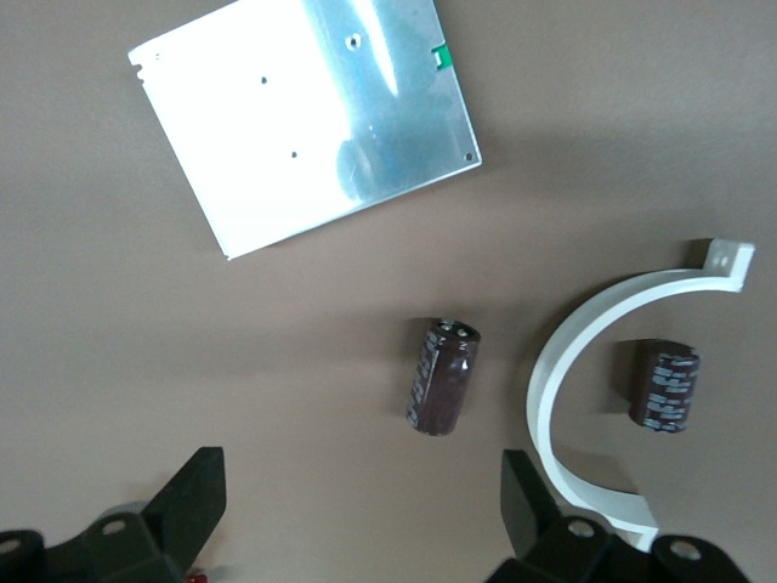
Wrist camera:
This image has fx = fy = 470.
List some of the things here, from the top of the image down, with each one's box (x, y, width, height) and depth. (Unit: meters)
- silver metal plate: [129, 0, 352, 259], 0.208 m
- white curved plastic part: [527, 239, 227, 311], 0.243 m
- brown cylindrical capacitor: [407, 319, 74, 117], 0.253 m
- brown cylindrical capacitor: [629, 340, 72, 94], 0.259 m

